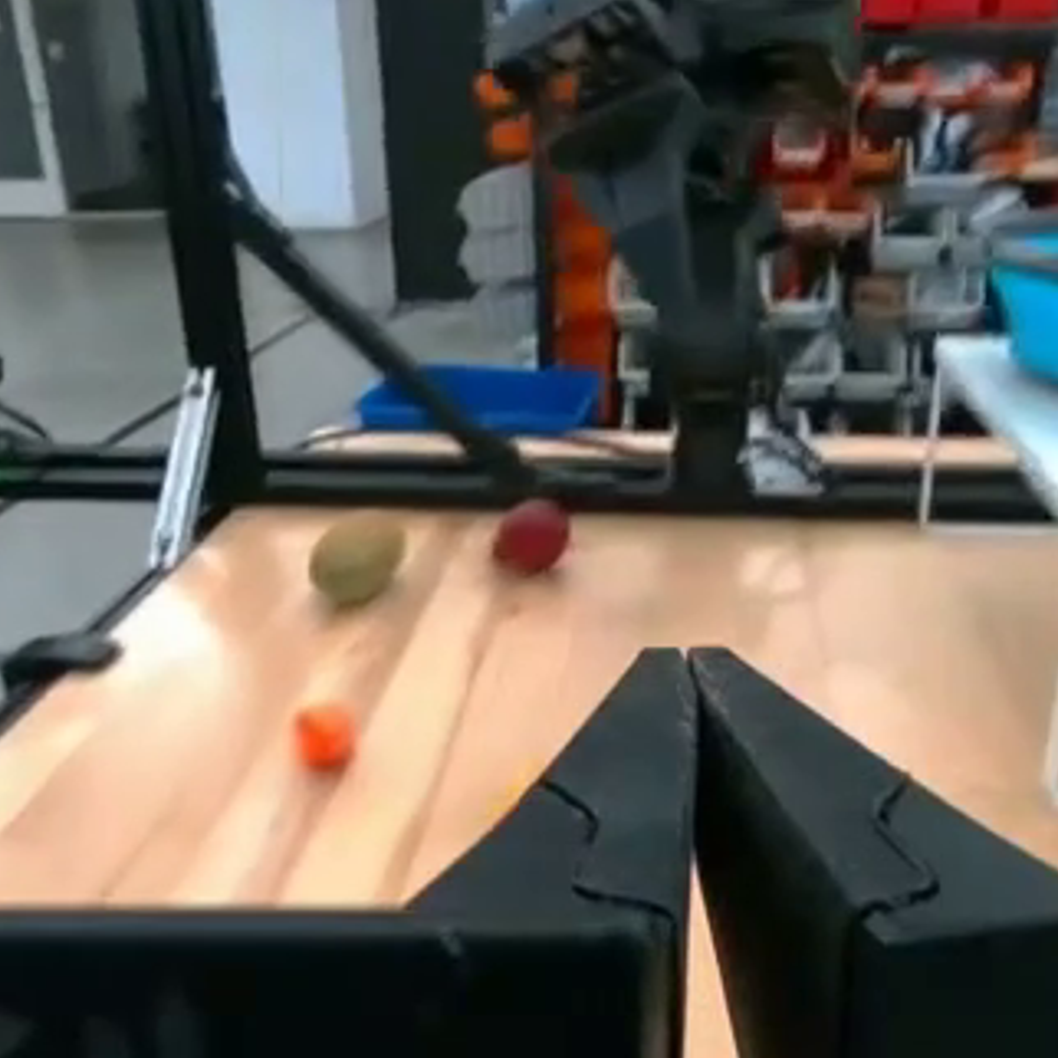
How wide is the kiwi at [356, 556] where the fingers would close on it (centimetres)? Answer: 5
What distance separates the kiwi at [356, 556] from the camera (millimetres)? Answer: 652
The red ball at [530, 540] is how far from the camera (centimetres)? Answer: 68
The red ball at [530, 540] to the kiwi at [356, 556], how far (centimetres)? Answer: 11
